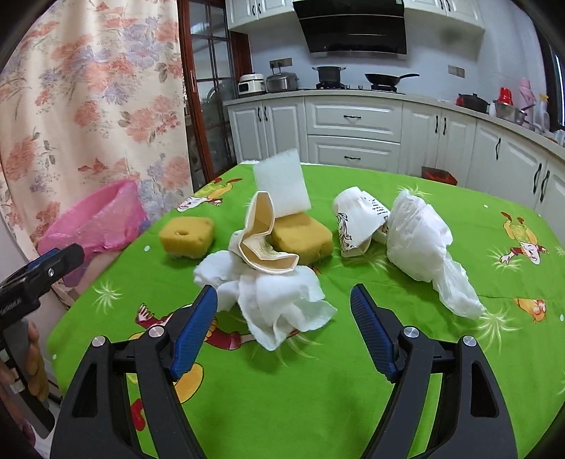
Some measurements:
(1) What's the depth of the crushed paper cup at pixel (263, 243) in this frame? Tell me briefly.
Solution: It's 7.2 inches away.
(2) What's the depth of the white plastic bag at pixel (420, 240) in this frame? Tell me briefly.
Solution: It's 6.5 inches away.
(3) What's the depth of the crumpled white tissue at pixel (276, 303) in this frame? Tell me briefly.
Solution: It's 5.6 inches away.
(4) What's the depth of the yellow sponge at pixel (303, 238) in this frame? Tell me briefly.
Solution: It's 8.4 inches away.
(5) What's the depth of the spot at (167, 153) in this frame? Tell me briefly.
Solution: It's 24.5 inches away.
(6) What's the depth of the spot at (109, 190) in this frame? Tell me briefly.
Solution: It's 14.7 inches away.
